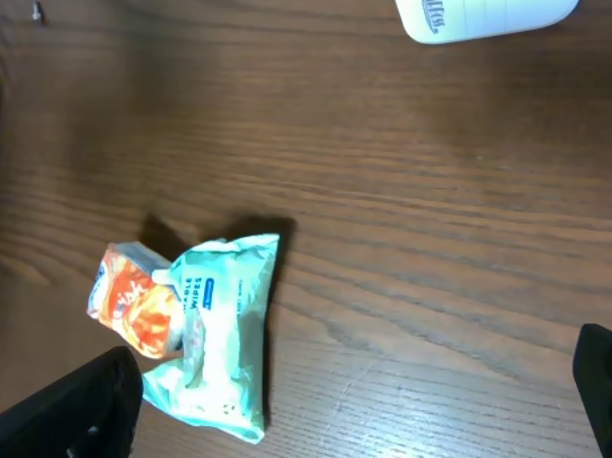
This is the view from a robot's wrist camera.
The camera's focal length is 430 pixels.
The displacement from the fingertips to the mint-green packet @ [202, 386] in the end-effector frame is 0.081 metres to the left, 0.118 metres down and 0.110 metres forward.
